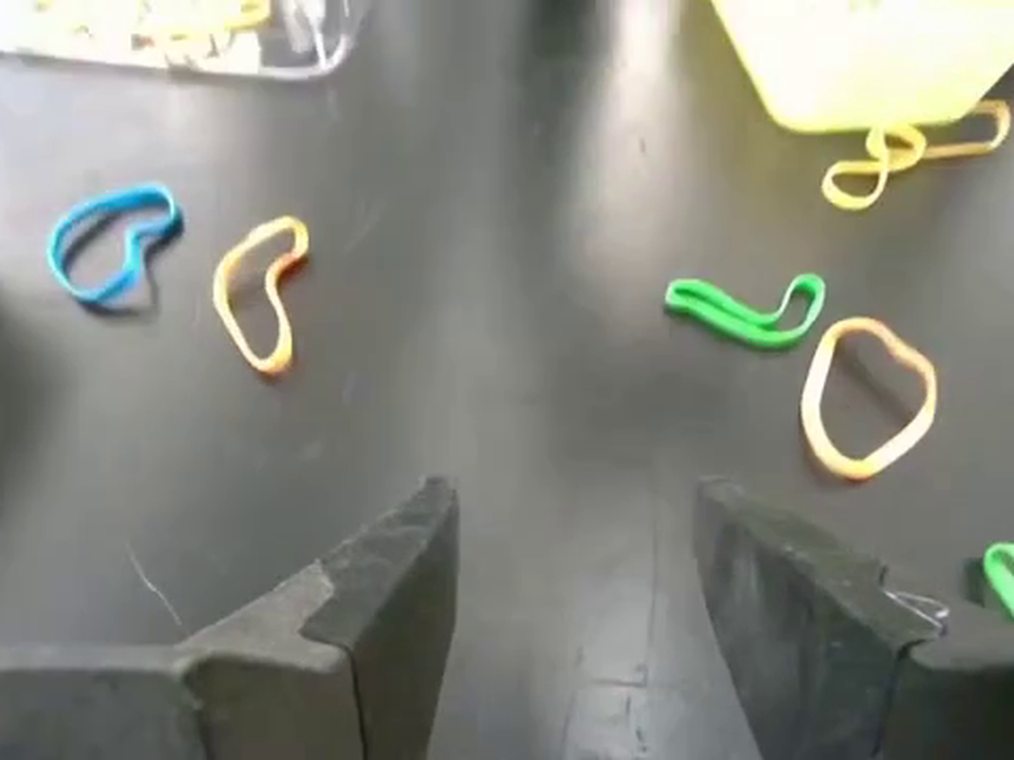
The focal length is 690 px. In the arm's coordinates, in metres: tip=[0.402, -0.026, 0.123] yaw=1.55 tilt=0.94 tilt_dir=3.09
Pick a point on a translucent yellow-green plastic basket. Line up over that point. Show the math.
Translucent yellow-green plastic basket: at (860, 64)
Going straight down, the gripper lands at: (533, 669)
Offset right in the picture ~ 0.153 m
Offset up in the picture ~ 0.257 m
Picture right, in the arm's axes = (cos(yaw), sin(yaw)) = (cos(1.55), sin(1.55)) = (0.021, 1.000)
Picture up, in the arm's axes = (-sin(yaw), cos(yaw)) = (-1.000, 0.021)
Move = offset right * picture right + offset up * picture up = 0.153 * (0.021, 1.000) + 0.257 * (-1.000, 0.021) = (-0.254, 0.158) m
Target = tip + move = (0.402, -0.026) + (-0.254, 0.158) = (0.148, 0.132) m
Distance to move = sqrt((-0.254)**2 + 0.158**2) = 0.299 m
Lined up already (within 0.02 m)? 0.299 >= 0.02, so no
